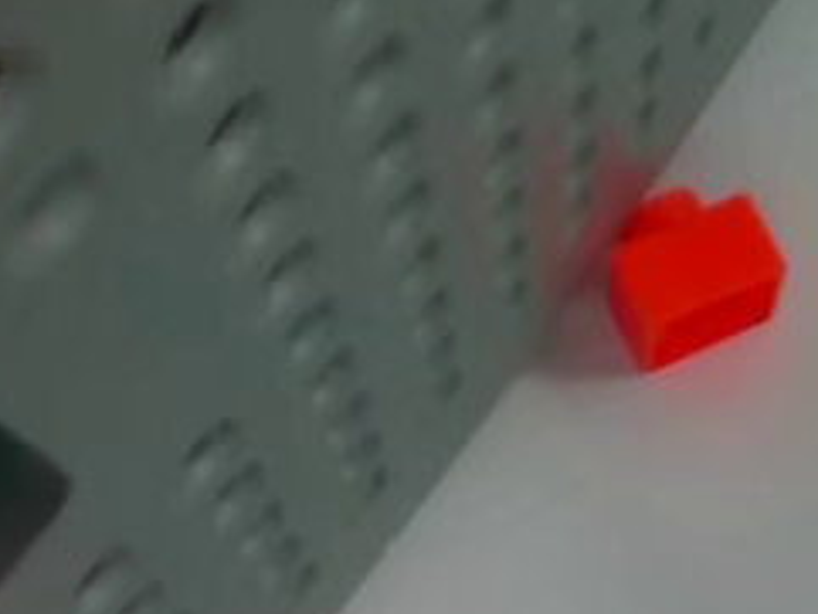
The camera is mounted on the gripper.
Prompt: Report the depth value at the small red block. Report lengths in cm. Digits only.
Response: 20.0

Prompt: Planning a pinch grasp on the small red block: how wide is it, in cm? Digits only.
Response: 1.7

